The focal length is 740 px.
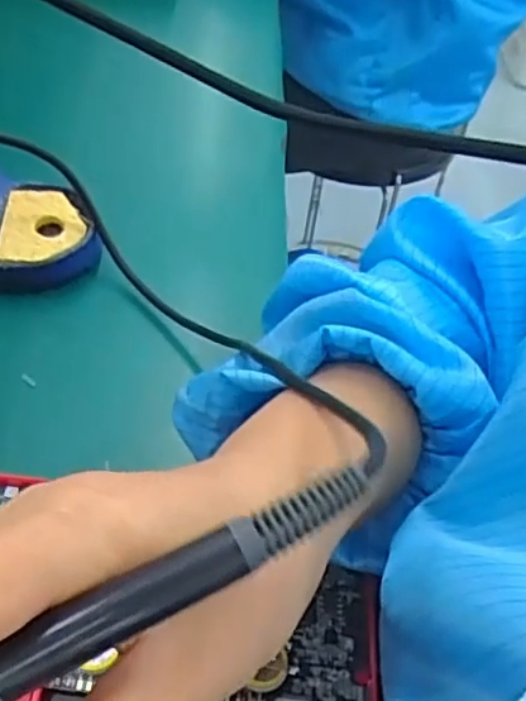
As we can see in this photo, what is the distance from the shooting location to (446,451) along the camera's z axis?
269mm

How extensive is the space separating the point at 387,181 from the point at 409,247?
2.528ft

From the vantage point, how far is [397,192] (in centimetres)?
107.8

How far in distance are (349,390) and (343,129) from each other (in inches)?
30.26

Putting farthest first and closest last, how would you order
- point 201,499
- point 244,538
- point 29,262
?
1. point 29,262
2. point 201,499
3. point 244,538

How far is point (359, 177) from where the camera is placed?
105.4 cm

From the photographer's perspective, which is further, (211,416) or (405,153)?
(405,153)

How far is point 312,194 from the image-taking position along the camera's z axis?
1.10m

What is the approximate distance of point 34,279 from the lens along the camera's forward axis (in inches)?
16.24

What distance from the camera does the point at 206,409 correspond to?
29.1cm

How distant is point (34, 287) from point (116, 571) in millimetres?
286

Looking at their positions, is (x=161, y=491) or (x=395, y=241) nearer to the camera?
(x=161, y=491)

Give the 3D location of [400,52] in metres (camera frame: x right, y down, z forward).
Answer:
(0.159, -0.348, 0.885)

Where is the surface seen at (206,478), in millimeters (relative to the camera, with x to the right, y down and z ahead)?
(-15, 34, 196)

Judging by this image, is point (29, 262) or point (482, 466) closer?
point (482, 466)

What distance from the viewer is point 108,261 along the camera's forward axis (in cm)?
42.5

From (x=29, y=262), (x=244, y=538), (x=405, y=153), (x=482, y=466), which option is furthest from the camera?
(x=405, y=153)

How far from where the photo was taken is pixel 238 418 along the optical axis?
0.29 m

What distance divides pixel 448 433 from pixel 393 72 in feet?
2.40

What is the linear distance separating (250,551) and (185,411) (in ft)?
0.47

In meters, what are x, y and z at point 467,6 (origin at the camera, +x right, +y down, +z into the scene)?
(0.230, -0.388, 0.861)

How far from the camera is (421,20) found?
871 millimetres

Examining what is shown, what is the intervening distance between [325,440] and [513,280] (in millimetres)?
111
